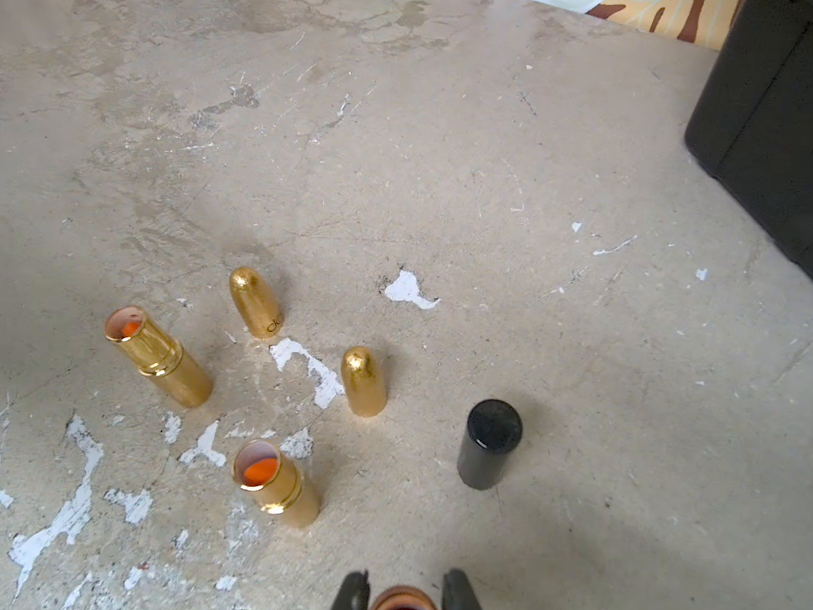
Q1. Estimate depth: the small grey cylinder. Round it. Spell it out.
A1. fifteen centimetres

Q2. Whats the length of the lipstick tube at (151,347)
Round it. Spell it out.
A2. six centimetres

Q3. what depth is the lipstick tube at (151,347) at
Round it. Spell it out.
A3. seventeen centimetres

